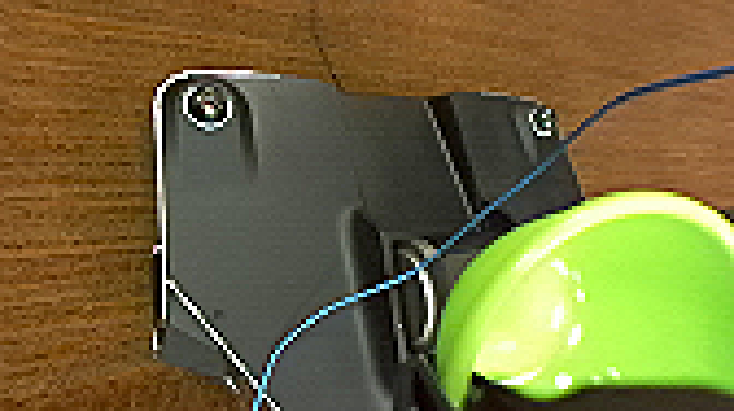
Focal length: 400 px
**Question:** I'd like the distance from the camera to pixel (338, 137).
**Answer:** It's 52.1 centimeters away.

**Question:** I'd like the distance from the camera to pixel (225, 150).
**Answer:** It's 46.2 centimeters away.

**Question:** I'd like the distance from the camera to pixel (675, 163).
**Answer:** It's 110.4 centimeters away.

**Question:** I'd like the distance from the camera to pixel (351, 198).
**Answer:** It's 49.3 centimeters away.

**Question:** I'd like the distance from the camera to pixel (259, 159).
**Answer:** It's 47.3 centimeters away.

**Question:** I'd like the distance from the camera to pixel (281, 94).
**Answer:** It's 51.8 centimeters away.

